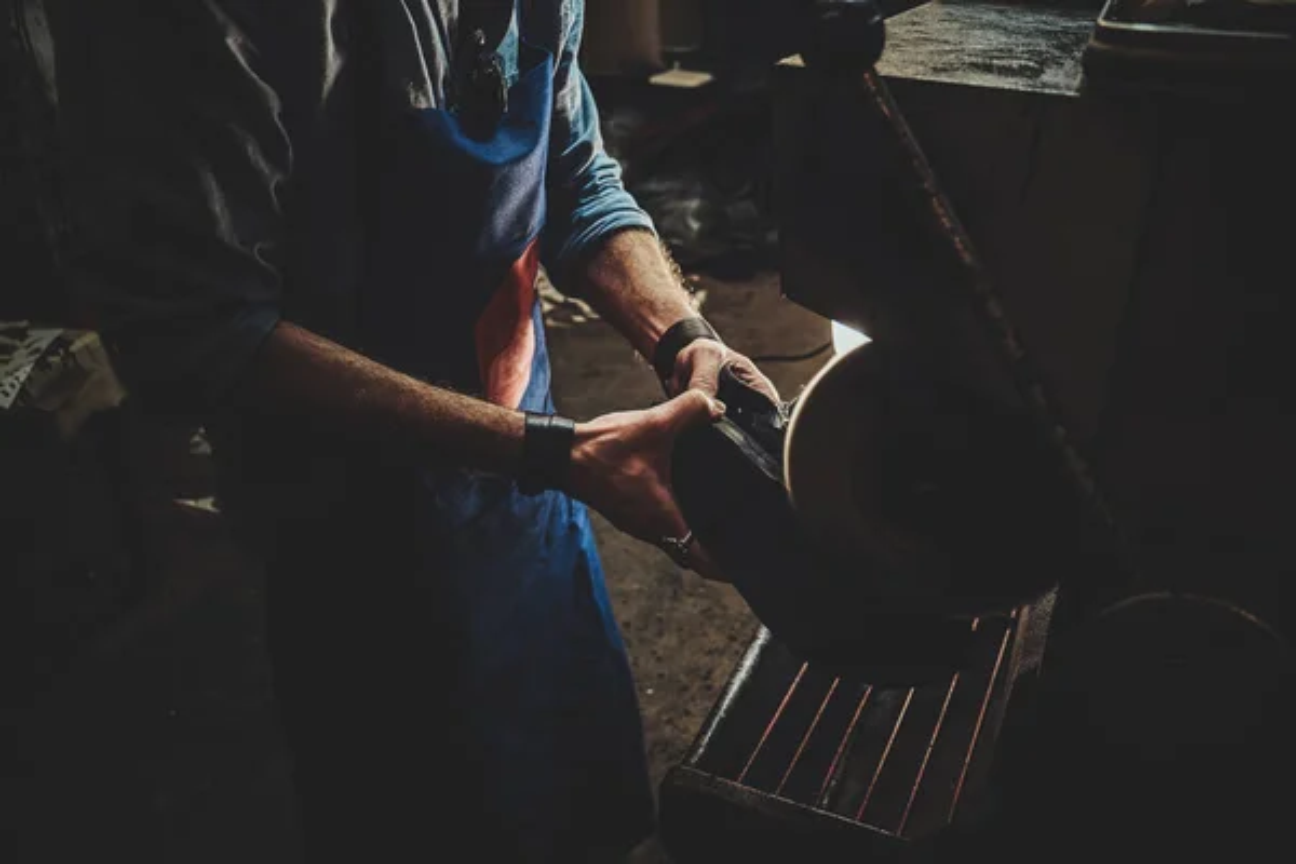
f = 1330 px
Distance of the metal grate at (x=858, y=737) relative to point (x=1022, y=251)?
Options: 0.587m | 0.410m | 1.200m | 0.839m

0.587m

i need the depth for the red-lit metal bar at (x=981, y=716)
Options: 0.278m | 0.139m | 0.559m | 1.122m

1.122m

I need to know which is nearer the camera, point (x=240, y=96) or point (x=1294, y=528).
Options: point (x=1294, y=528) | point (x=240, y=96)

point (x=1294, y=528)

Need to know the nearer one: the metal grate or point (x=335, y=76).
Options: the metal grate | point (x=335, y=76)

point (x=335, y=76)

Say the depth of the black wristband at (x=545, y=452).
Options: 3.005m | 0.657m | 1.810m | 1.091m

1.091m

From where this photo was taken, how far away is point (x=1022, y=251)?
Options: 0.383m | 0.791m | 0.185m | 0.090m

0.791m

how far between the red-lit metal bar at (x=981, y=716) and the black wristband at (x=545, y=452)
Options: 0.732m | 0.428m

0.428m

